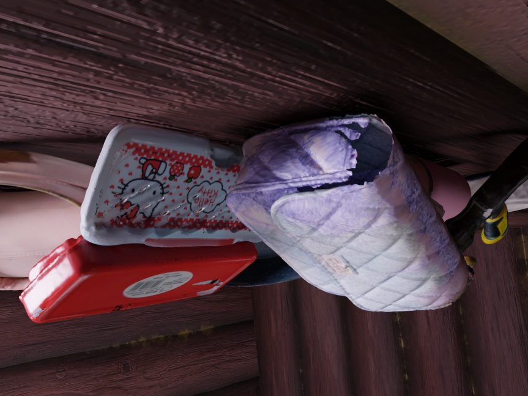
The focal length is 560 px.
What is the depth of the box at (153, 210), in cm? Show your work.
Opposite edges: (39, 261), (253, 261)
Actual size ~ 16.4 cm
Size in pixels = 253 - 39 = 214 px
Distance = focal length * actual size / size in pixels = 560 * 16.4 / 214 = 42.9 cm
